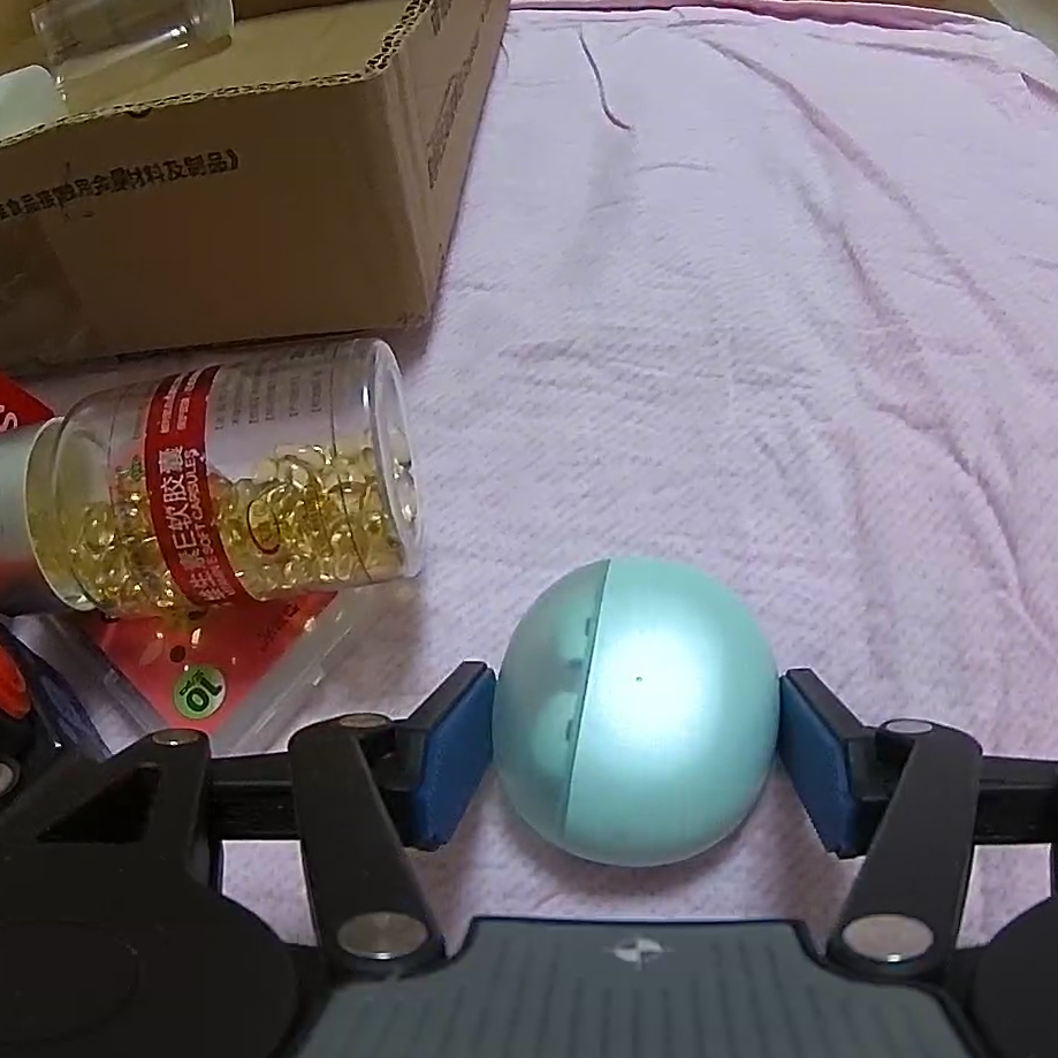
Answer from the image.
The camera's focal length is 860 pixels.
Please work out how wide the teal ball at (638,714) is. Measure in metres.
0.043 metres.
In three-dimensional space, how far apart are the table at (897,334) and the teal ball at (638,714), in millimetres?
145 millimetres.
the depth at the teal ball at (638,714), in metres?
0.119 metres.
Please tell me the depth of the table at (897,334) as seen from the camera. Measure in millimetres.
223 millimetres.
